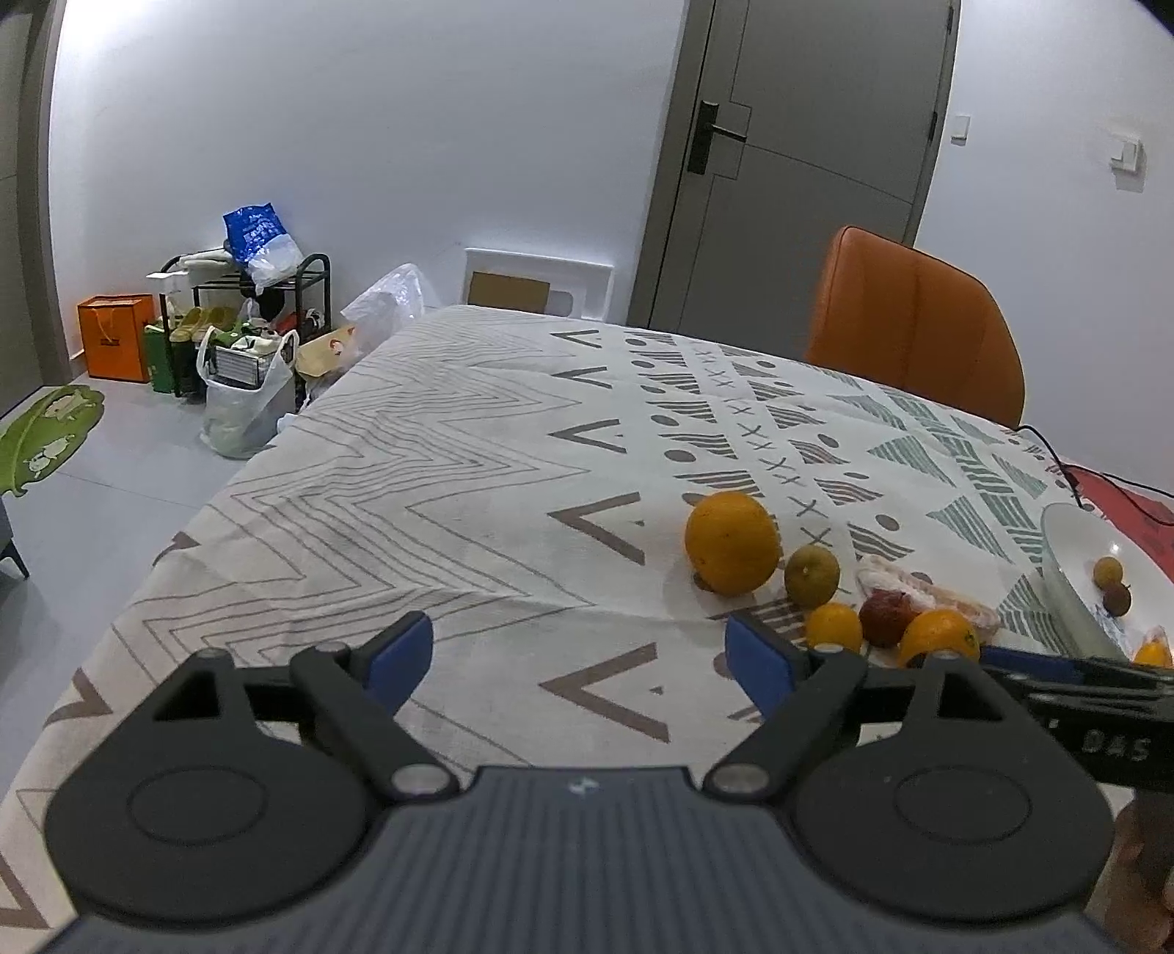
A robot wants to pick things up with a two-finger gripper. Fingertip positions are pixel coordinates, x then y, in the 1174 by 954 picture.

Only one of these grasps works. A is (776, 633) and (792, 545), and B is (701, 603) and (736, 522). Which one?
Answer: B

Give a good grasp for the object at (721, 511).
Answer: [[658, 533], [794, 590]]

